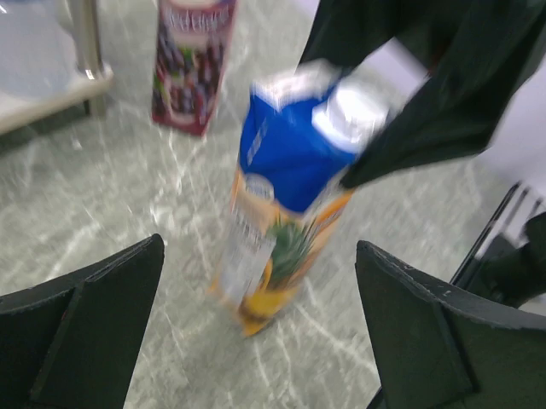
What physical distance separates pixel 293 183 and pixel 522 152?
66.2cm

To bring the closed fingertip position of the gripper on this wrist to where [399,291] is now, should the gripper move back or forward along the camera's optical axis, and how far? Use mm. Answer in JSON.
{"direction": "back", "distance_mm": 52}

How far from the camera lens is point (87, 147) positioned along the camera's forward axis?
1.262ft

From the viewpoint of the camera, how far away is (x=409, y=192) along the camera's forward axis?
0.528m

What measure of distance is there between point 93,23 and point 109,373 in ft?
1.118

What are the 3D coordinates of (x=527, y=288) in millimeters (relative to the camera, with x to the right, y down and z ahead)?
(327, 105, 421)

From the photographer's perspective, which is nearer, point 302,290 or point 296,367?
point 296,367

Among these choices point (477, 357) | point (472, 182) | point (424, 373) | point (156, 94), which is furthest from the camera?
point (472, 182)

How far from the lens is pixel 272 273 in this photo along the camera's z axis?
0.764 ft

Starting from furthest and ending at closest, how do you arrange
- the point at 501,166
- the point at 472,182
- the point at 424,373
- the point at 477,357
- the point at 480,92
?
1. the point at 501,166
2. the point at 472,182
3. the point at 480,92
4. the point at 424,373
5. the point at 477,357

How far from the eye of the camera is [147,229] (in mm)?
353

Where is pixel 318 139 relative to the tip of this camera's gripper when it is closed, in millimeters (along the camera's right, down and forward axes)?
(28, -50, 10)

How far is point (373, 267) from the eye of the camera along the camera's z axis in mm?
123

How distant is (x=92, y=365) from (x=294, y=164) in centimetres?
11.6

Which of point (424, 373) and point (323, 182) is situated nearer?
point (424, 373)

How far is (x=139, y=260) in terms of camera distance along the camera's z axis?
12.4 cm

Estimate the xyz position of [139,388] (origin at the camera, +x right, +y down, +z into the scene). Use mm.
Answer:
(-110, 150, 274)

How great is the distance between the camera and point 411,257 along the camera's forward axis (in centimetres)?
45.3

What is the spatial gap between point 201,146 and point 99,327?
36.7 cm

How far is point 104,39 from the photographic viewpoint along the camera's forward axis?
0.497m

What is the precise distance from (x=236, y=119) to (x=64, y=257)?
29.1 cm

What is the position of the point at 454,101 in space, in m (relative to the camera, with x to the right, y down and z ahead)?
(0.075, -0.043, 0.136)

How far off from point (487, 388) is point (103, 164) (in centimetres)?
40.2

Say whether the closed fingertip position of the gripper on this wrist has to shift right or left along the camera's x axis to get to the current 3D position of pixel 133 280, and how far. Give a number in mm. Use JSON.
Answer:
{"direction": "left", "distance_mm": 44}

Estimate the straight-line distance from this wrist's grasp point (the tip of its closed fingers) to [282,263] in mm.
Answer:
79

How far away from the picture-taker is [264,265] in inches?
8.97

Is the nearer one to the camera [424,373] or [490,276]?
[424,373]
